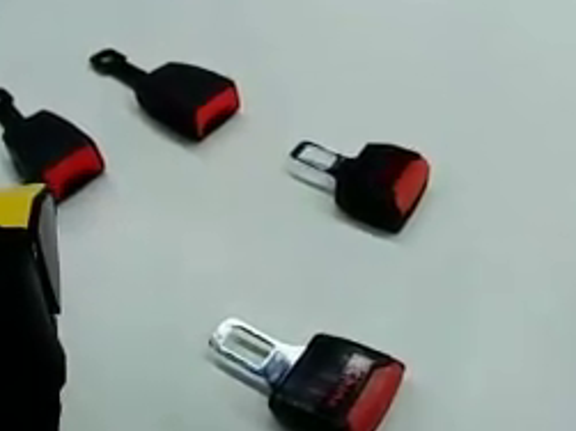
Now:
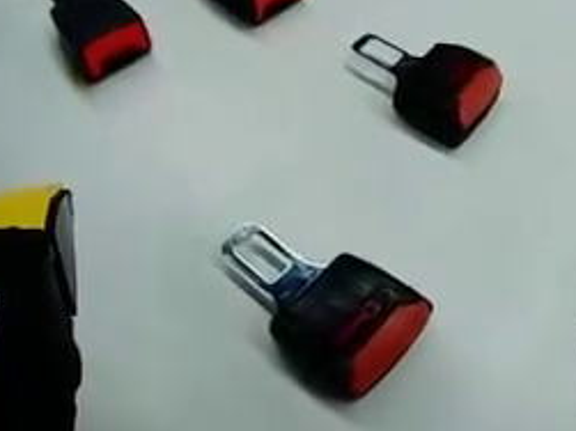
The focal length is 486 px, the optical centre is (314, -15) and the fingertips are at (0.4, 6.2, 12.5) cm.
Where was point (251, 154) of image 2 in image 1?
[216, 260]
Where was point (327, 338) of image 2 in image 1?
[319, 406]
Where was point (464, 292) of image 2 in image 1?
[431, 351]
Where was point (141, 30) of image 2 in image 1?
[93, 153]
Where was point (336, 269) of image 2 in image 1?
[314, 348]
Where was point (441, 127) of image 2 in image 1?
[382, 216]
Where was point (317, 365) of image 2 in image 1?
[314, 430]
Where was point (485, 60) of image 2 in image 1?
[412, 154]
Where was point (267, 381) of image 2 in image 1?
out of view
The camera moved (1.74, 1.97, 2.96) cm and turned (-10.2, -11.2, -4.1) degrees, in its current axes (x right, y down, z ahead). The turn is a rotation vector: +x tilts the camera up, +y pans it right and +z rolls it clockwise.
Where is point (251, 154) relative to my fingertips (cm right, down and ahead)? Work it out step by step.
In image 1: (216, 260)
Lens distortion: too large to triangulate
Estimated depth ≈ 24.2 cm
Right of the camera ≈ -3.3 cm
Down from the camera ≈ 8.9 cm
From the fingertips = (right, down, depth) - fingertips = (-3.3, 8.9, 24.2) - (0.4, 6.2, 12.5) = (-3.7, 2.7, 11.7) cm
Is that point where the fingertips would close? no
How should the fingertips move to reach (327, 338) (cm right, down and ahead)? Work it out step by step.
In image 1: (319, 406)
Lens distortion: too large to triangulate
Estimated depth ≈ 13.7 cm
Right of the camera ≈ 0.5 cm
Down from the camera ≈ 12.4 cm
From the fingertips = (right, down, depth) - fingertips = (0.5, 12.4, 13.7) - (0.4, 6.2, 12.5) = (0.1, 6.2, 1.2) cm
Is that point where the fingertips would close? no
